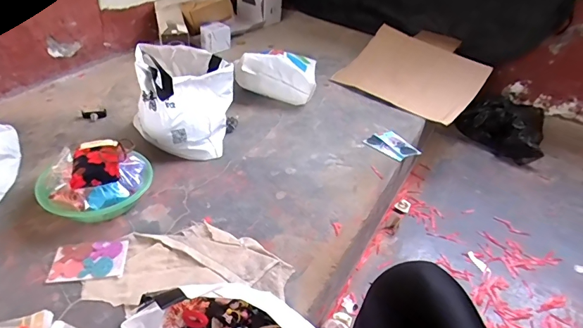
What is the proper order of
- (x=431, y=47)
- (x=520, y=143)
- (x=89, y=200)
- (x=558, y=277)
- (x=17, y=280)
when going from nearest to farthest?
(x=17, y=280) → (x=89, y=200) → (x=558, y=277) → (x=520, y=143) → (x=431, y=47)

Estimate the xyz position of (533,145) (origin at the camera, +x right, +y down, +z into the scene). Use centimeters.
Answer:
(92.2, -7.1, 153.8)

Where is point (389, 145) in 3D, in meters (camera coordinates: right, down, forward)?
(0.315, -0.060, 1.292)

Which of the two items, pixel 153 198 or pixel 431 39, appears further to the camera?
pixel 431 39

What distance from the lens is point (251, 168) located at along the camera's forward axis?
1.12m

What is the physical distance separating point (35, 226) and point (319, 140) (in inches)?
31.04

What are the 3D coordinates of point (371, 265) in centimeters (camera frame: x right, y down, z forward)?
(22.3, 28.3, 112.3)

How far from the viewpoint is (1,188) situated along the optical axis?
967 millimetres

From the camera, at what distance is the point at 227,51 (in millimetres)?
1849

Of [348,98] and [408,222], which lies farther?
[348,98]

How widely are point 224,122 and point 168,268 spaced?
20.64 inches

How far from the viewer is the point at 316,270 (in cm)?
86.3

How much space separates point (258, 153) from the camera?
3.888 feet

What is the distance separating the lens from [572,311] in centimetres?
103.7

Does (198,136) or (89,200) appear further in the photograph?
(198,136)

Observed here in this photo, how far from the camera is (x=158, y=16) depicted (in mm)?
1758

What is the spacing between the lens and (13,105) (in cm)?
130.2

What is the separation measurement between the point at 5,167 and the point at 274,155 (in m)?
0.69

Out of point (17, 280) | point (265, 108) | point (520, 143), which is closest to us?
point (17, 280)

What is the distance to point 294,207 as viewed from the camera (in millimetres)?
1015

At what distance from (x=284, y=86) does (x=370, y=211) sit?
23.57 inches

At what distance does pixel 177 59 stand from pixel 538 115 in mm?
1531

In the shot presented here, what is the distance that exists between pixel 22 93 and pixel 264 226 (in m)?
1.01
